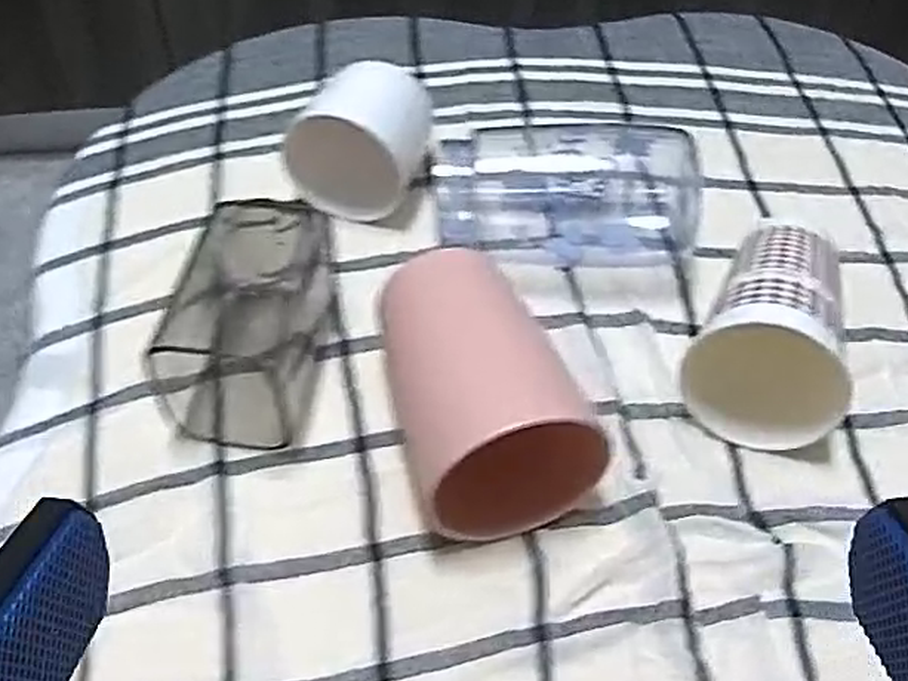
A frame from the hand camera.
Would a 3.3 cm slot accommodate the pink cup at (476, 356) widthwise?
no
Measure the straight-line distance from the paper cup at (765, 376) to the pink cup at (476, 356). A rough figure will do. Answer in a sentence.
The paper cup at (765, 376) and the pink cup at (476, 356) sit about 12 cm from each other.
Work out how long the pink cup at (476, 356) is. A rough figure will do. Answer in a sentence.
The estimated length of the pink cup at (476, 356) is 12 cm.
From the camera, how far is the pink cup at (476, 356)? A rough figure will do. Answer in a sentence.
In camera coordinates, the pink cup at (476, 356) has a depth of 34 cm.
